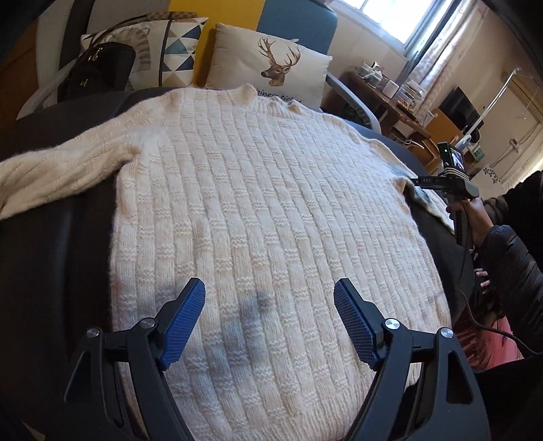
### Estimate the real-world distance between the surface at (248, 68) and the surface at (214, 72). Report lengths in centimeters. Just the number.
12.6

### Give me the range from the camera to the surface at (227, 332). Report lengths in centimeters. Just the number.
13.6

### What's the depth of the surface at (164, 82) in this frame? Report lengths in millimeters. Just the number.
538

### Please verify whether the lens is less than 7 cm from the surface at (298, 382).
no

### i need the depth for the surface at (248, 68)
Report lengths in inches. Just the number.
23.7

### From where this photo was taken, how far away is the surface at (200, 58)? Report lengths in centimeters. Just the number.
56.8

